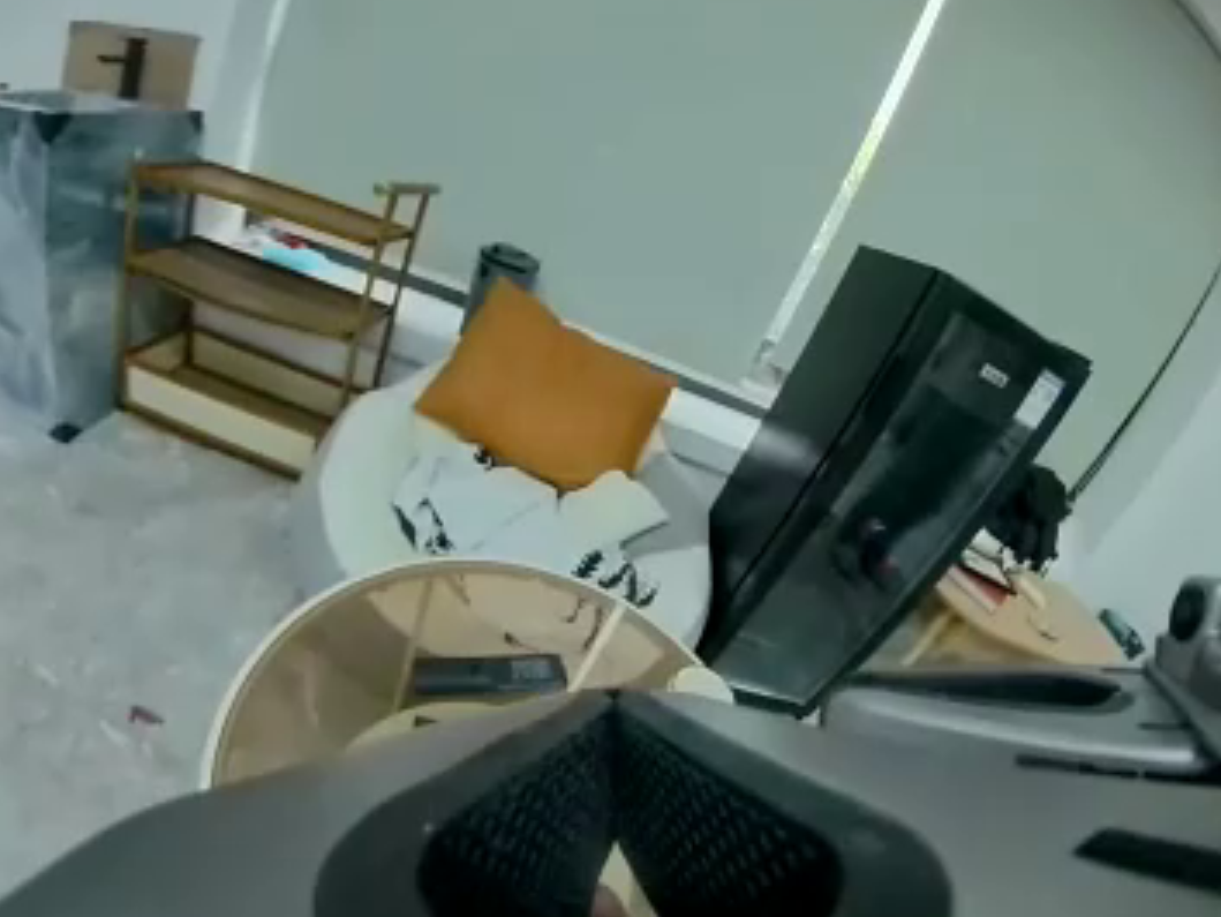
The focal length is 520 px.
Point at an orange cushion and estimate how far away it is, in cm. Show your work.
Pixel: (551, 403)
Edge pixels: (457, 343), (638, 451)
Size in the image = sqrt((638 - 457)^2 + (451 - 343)^2) = 211 px
Actual size ≈ 50.5 cm
Distance = focal length * actual size / size in the image = 520 * 50.5 / 211 = 124.5 cm
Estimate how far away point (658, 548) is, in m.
1.182
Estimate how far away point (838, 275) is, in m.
1.469
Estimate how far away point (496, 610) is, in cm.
68.8
